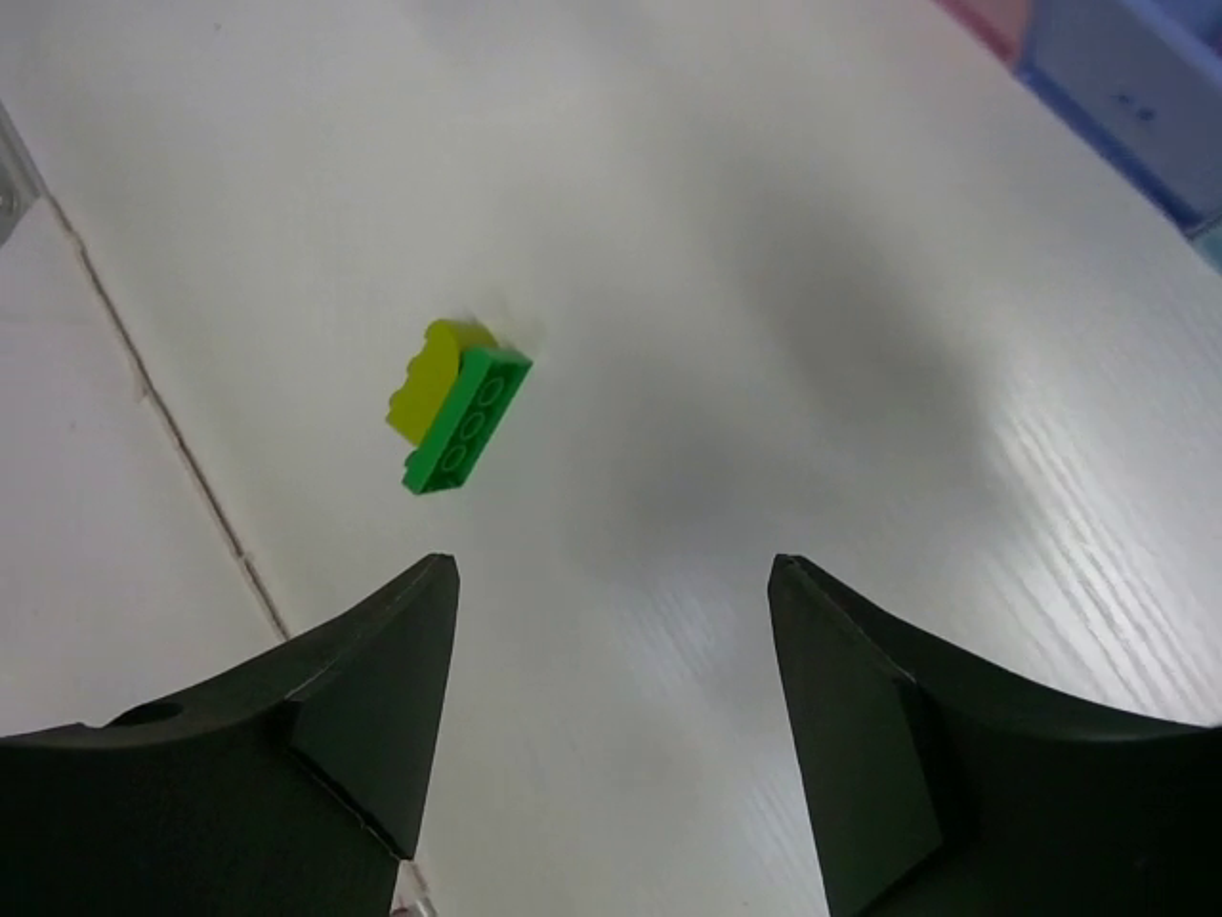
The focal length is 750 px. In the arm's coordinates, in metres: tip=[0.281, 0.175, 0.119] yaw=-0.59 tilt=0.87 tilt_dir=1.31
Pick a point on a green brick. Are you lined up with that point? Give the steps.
Green brick: pixel (489, 377)
Where the gripper would land if lowered vertically: (747, 509)
Offset right in the image ~ -0.093 m
Offset up in the image ~ 0.049 m
Image right, in the arm's axes = (cos(yaw), sin(yaw)) = (cos(-0.59), sin(-0.59)) = (0.831, -0.556)
Image up, in the arm's axes = (-sin(yaw), cos(yaw)) = (0.556, 0.831)
Move = offset right * image right + offset up * image up = -0.093 * (0.831, -0.556) + 0.049 * (0.556, 0.831) = (-0.050, 0.092) m
Target = tip + move = (0.281, 0.175) + (-0.050, 0.092) = (0.231, 0.267) m
Length of the move = sqrt((-0.050)**2 + 0.092**2) = 0.105 m
Lined up (within 0.02 m)? 0.105 >= 0.02, so no
